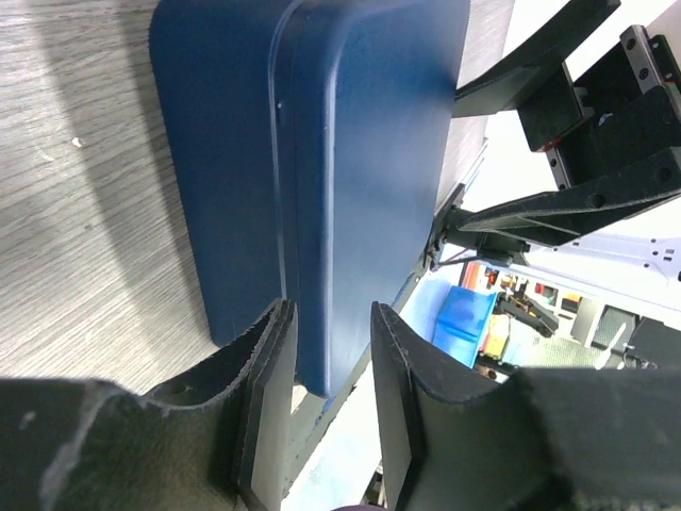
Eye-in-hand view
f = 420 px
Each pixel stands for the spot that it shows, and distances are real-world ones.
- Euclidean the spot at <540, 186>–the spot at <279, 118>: 91.8 cm
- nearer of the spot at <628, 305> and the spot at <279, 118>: the spot at <279, 118>
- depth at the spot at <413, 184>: 24.6 cm
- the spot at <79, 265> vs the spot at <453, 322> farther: the spot at <453, 322>
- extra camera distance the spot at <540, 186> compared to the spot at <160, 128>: 76.1 cm
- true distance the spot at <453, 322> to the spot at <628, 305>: 35.7 cm
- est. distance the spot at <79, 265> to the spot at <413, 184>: 17.4 cm
